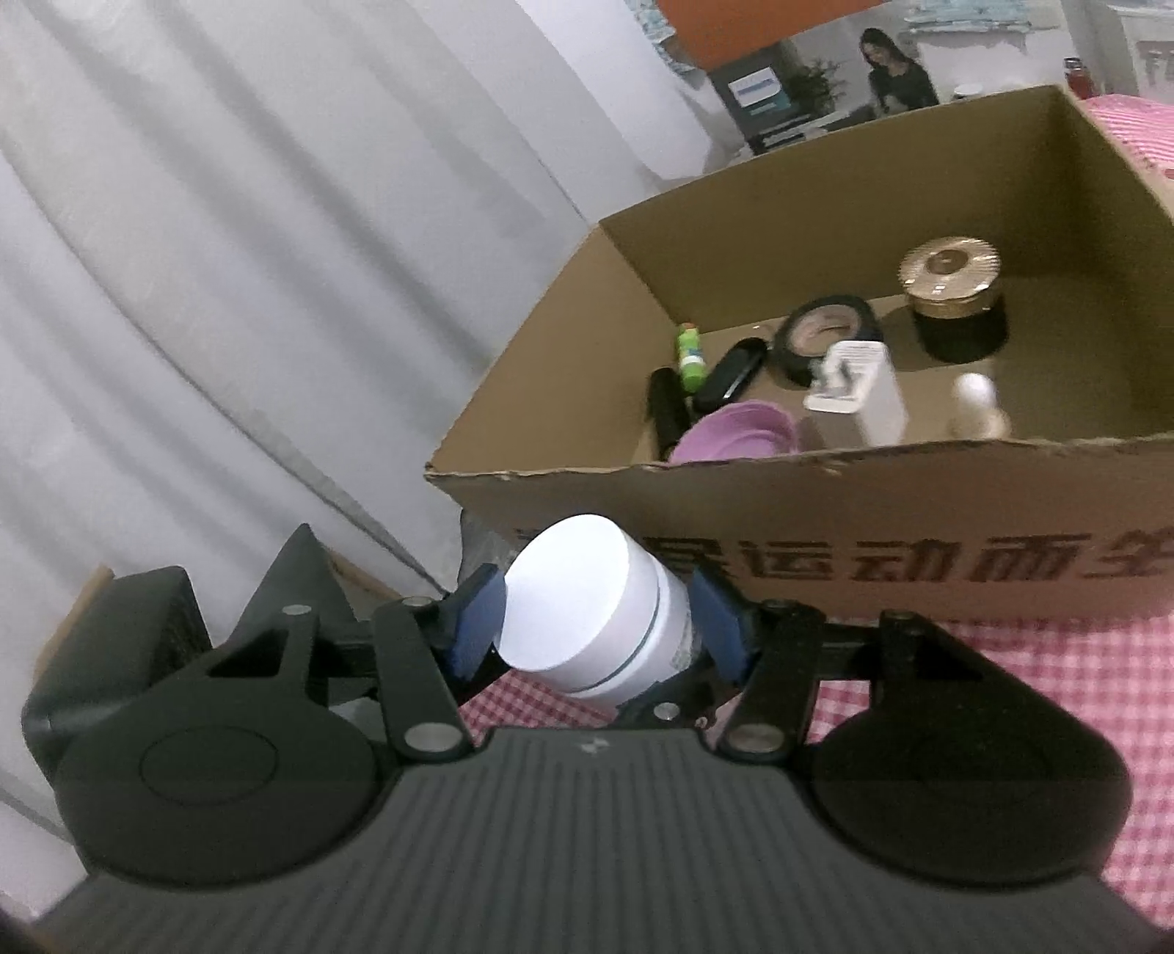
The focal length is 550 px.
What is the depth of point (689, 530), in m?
0.189
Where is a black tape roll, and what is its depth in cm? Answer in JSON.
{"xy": [829, 319], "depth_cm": 30.6}
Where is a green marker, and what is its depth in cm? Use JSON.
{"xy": [690, 365], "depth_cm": 35.9}
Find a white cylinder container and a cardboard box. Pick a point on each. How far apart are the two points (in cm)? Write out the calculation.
White cylinder container: pixel (596, 621), depth ≈ 11.6 cm
Cardboard box: pixel (1057, 521), depth ≈ 10.4 cm
Gap in the image plane ≈ 12.3 cm
Depth gap = 11.6 - 10.4 = 1.2 cm
Distance = sqrt(gap in the image plane^2 + depth gap^2) = sqrt(12.3^2 + 1.2^2) = 12.4 cm
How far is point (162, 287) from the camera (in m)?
0.792
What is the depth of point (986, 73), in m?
1.027
